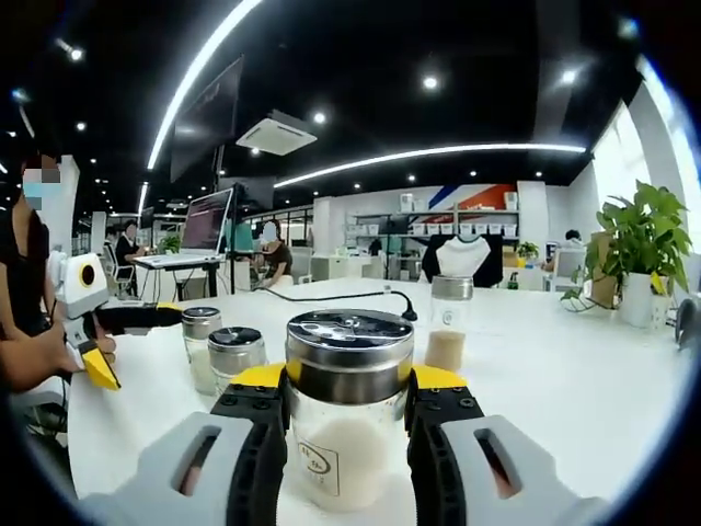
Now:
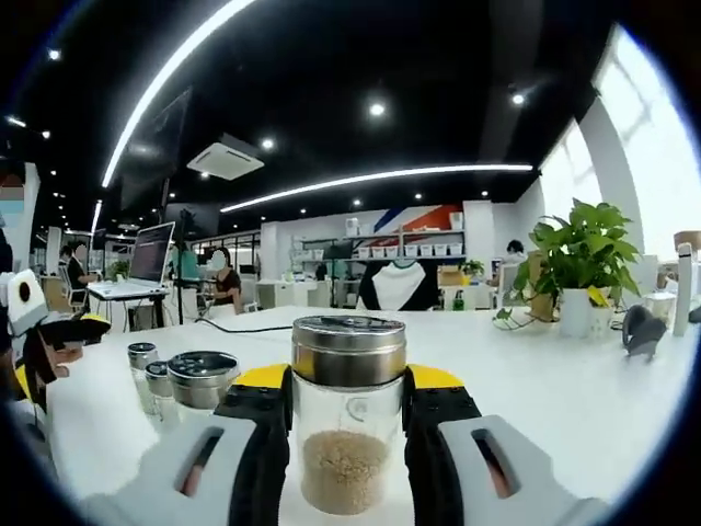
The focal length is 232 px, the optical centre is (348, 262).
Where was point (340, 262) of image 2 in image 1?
[395, 237]
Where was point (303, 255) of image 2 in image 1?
[358, 230]
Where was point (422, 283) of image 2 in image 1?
[486, 258]
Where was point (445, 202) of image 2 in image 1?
[499, 181]
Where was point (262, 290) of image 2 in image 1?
[316, 264]
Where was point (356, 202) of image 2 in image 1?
[410, 177]
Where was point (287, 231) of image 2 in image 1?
[340, 206]
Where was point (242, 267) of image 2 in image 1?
[294, 242]
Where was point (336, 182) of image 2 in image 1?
[390, 157]
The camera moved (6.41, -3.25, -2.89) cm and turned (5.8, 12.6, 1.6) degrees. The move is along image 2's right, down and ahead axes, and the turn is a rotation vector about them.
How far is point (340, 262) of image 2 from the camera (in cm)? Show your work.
In image 1: (395, 237)
Lens distortion: small
Corrected for the turn = (395, 237) rotated by (-5.8, -12.6, -1.6) degrees = (343, 260)
Shift in x = 343 - 340 = 3 px, too small to triangulate
Depth by eye ≈ 410.1 cm
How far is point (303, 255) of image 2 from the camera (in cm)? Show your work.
In image 1: (358, 230)
Lens distortion: small
Corrected for the turn = (358, 230) rotated by (-5.8, -12.6, -1.6) degrees = (306, 254)
Shift in x = 306 - 303 = 3 px, too small to triangulate
Depth by eye ≈ 556.3 cm
